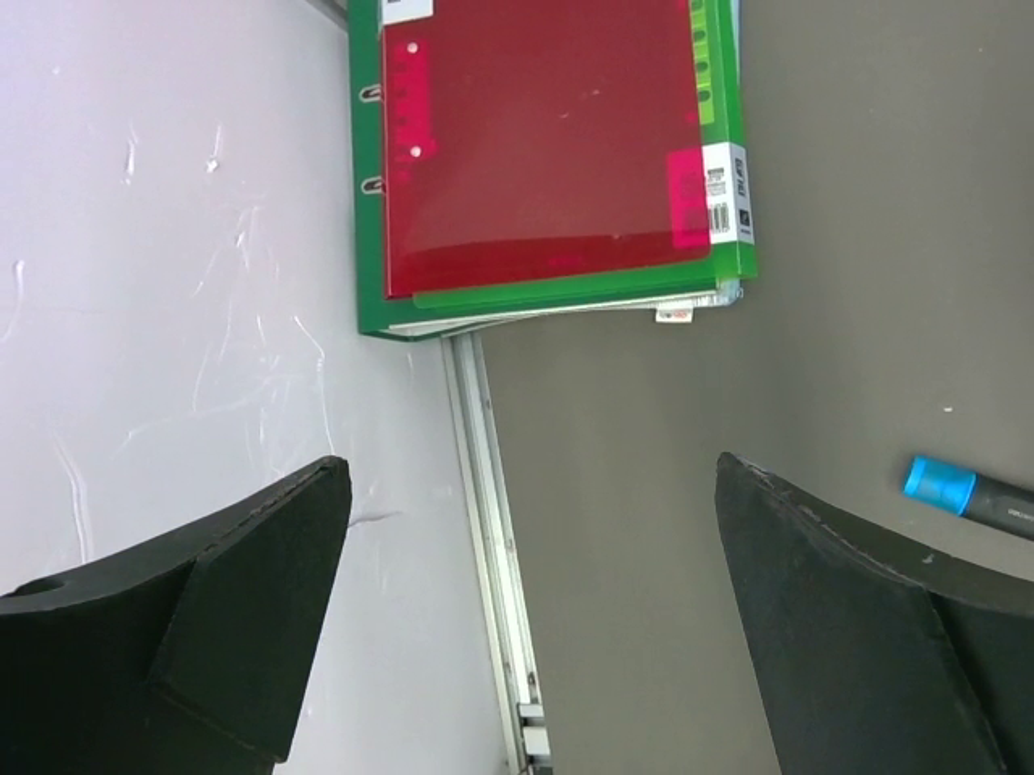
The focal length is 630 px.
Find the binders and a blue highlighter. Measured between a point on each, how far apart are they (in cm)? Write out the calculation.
Binders: pixel (550, 146), depth ≈ 47.1 cm
Blue highlighter: pixel (970, 493), depth ≈ 36.2 cm
Difference across the image ≈ 34.1 cm
Depth difference = 47.1 − 36.2 = 10.9 cm
Total distance = √(difference across the image² + depth difference²) = √(34.1² + 10.9²) = 35.8 cm
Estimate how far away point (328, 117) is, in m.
0.54
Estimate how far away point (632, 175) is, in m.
0.45
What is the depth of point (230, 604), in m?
0.09
